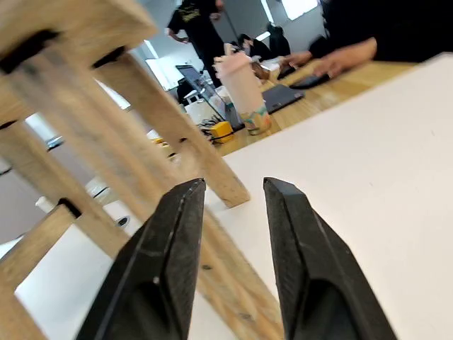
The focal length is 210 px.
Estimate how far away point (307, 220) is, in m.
0.07
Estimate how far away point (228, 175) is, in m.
0.29
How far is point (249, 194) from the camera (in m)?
0.32
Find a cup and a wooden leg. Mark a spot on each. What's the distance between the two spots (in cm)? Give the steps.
Cup: pixel (235, 74), depth ≈ 47.0 cm
Wooden leg: pixel (21, 148), depth ≈ 20.1 cm
Offset in the image plane ≈ 28.8 cm
Depth offset = 47.0 − 20.1 = 26.9 cm
Distance = √(offset in the image plane² + depth offset²) = √(28.8² + 26.9²) = 39.4 cm
